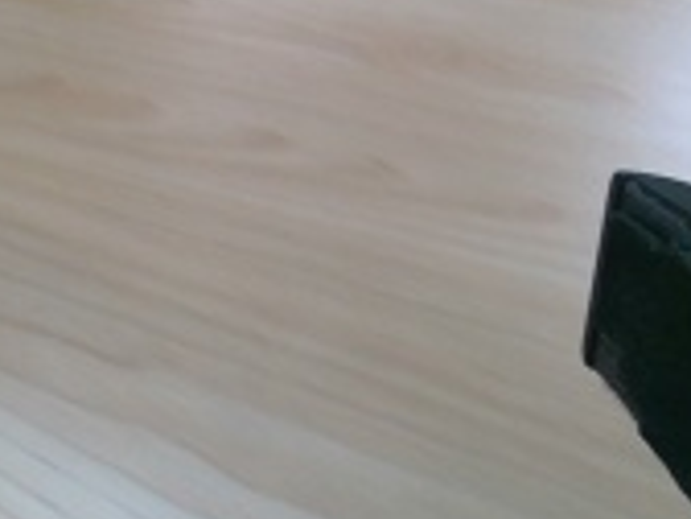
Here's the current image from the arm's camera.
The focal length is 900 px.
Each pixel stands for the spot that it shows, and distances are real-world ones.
Prompt: How long would a straight line from pixel (561, 187) to pixel (76, 84) be? Reply in plain English.
Response: I get 16.8 centimeters.

Prompt: Am I right that pixel (561, 327) is closer to the camera than pixel (76, 84), or not?
Response: Yes.

Prompt: Is the gap between the camera and pixel (372, 310) smaller than 52 centimeters?
Response: Yes.

Prompt: Tell me the distance between the camera and pixel (339, 220). Reply in plain English.
Response: Approximately 27.1 centimeters.

Prompt: Pixel (561, 187) vs pixel (623, 438): is the first one nearer the camera?
Response: No.

Prompt: From the viewpoint of this shot, is pixel (125, 335) under 12 centimeters away?
Response: No.

